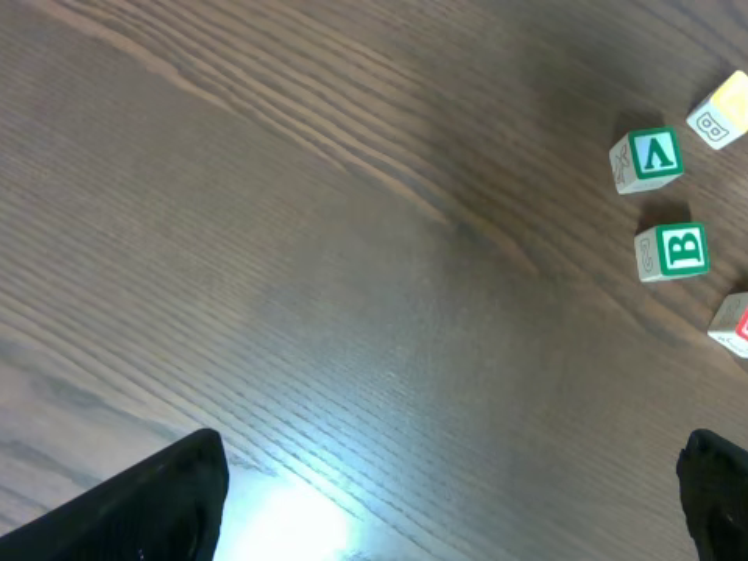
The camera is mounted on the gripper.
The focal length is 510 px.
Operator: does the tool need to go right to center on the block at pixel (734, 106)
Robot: Yes
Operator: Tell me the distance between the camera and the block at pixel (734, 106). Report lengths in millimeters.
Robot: 307 millimeters
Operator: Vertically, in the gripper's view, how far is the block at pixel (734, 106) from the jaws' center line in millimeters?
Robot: Up: 33 millimeters
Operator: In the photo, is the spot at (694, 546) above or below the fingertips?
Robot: Below
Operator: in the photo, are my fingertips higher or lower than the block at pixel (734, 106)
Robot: Lower
